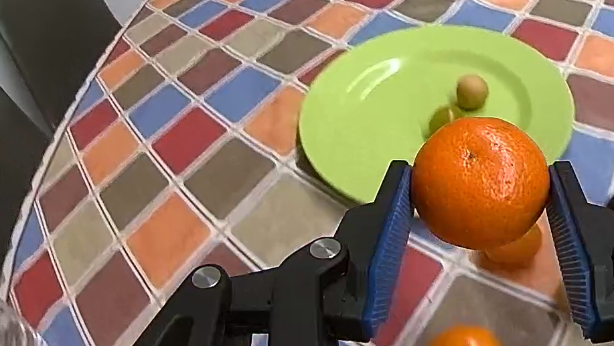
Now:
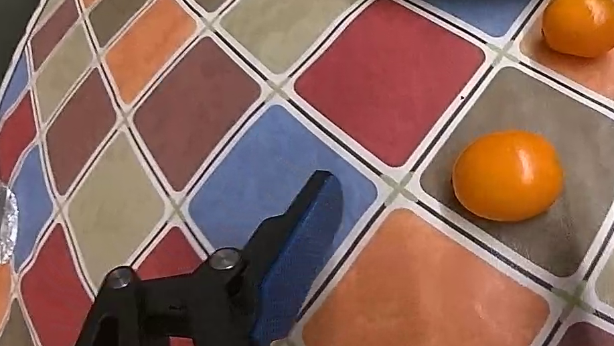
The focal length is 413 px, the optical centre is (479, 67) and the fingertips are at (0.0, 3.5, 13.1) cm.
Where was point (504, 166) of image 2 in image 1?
out of view
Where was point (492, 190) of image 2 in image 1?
out of view
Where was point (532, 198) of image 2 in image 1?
out of view
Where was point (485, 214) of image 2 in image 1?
out of view
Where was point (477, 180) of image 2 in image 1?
out of view
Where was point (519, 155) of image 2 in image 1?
[470, 341]
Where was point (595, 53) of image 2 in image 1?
[524, 258]
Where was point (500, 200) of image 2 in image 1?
out of view
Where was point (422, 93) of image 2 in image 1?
[398, 296]
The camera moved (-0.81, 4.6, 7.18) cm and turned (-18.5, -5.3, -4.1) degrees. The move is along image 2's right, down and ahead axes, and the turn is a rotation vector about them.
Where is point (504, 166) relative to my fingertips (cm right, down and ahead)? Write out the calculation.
Match in image 1: out of view, so can't triangulate
Depth ≈ 12.9 cm
Right of the camera = (x - centre x) × depth / focal length = (504 - 479) × 12.9 / 413 = 0.8 cm
Down from the camera = (y - centre y) × depth / focal length = (166 - 67) × 12.9 / 413 = 3.1 cm
From the fingertips = (right, down, depth) - fingertips = (0.8, 3.1, 12.9) - (0.0, 3.5, 13.1) = (0.8, -0.4, -0.2) cm
Between the fingers? yes
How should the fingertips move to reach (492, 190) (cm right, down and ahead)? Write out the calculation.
Match in image 1: out of view, so can't triangulate
Depth ≈ 12.8 cm
Right of the camera = (x - centre x) × depth / focal length = (492 - 479) × 12.8 / 413 = 0.4 cm
Down from the camera = (y - centre y) × depth / focal length = (190 - 67) × 12.8 / 413 = 3.8 cm
From the fingertips = (right, down, depth) - fingertips = (0.4, 3.8, 12.8) - (0.0, 3.5, 13.1) = (0.4, 0.3, -0.3) cm
Between the fingers? yes
